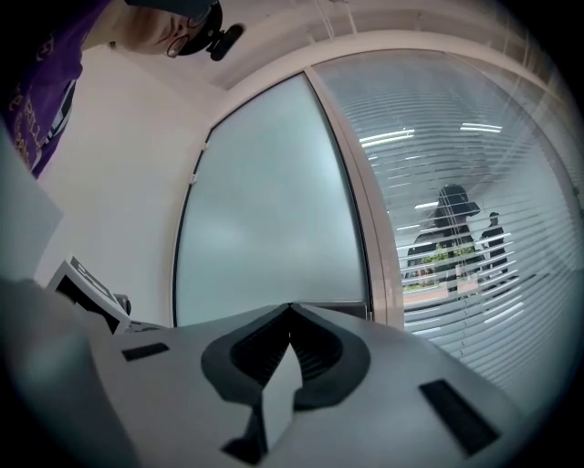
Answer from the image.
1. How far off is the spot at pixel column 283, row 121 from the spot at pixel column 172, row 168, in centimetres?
about 65.9 cm
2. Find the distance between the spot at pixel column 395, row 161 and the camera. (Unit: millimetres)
about 268 mm
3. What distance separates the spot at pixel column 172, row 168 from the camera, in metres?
about 0.590 m
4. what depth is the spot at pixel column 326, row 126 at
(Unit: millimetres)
about 370 mm
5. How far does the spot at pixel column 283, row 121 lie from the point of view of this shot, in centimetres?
about 47.7 cm
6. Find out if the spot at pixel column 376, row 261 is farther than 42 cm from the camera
no
